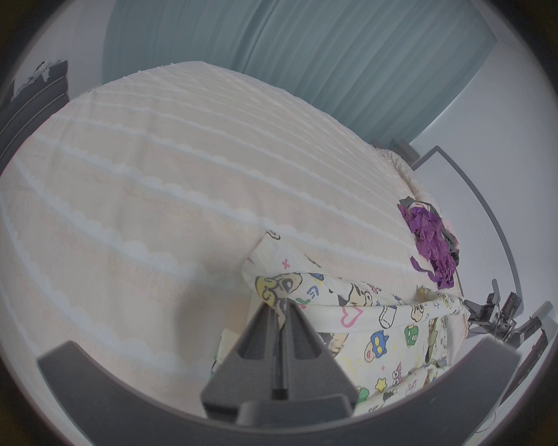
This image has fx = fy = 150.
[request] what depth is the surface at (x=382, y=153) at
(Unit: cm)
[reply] The surface at (x=382, y=153) sits about 105.4 cm away.
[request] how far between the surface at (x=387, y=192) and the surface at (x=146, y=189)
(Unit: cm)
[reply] It's about 69.4 cm.
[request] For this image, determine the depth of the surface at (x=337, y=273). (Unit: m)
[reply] 0.185 m, roughly.
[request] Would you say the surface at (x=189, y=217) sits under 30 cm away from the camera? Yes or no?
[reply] yes
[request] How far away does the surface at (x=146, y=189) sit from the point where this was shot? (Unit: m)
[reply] I'd estimate 0.132 m.
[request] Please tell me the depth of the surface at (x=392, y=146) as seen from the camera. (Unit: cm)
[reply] Roughly 131.9 cm.
